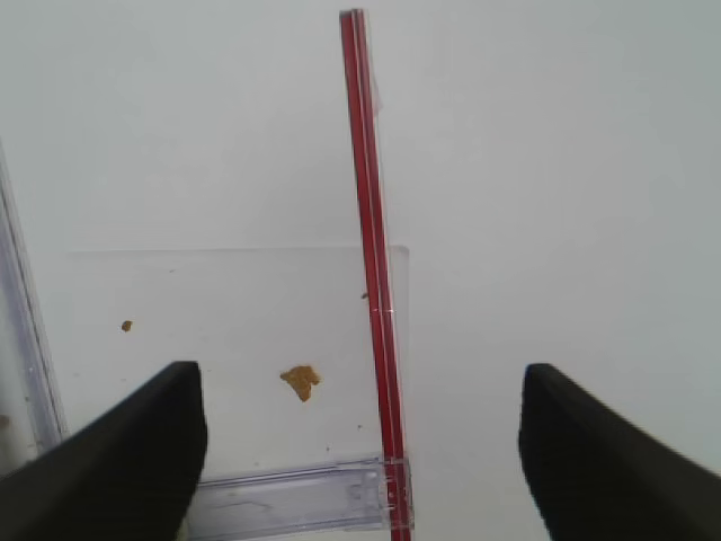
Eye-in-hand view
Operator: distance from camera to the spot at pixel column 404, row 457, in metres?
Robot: 0.280m
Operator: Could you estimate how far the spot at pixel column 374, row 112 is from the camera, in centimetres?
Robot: 24.2cm
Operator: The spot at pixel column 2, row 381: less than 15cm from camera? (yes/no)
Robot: no
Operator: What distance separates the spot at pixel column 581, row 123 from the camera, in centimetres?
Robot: 24.8cm
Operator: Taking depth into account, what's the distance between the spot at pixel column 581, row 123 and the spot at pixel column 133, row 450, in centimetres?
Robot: 22.8cm
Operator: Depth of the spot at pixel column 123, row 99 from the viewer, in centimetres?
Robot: 23.4cm
